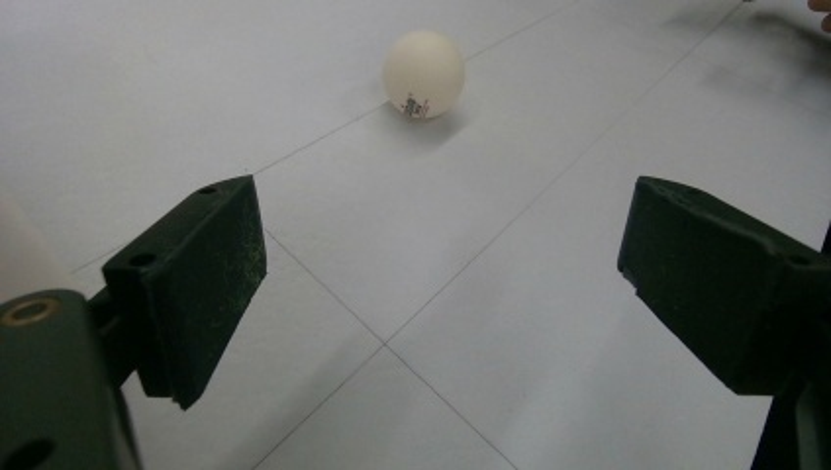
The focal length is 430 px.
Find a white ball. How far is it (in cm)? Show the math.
Pixel: (426, 61)
Opposite edges: (423, 32), (423, 118)
Size in the image = 118 - 32 = 86 px
True size: about 3.8 cm
Distance = focal length * true size / size in the image = 430 * 3.8 / 86 = 19.0 cm
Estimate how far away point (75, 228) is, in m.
0.147
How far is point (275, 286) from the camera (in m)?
0.144
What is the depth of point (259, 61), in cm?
22.5
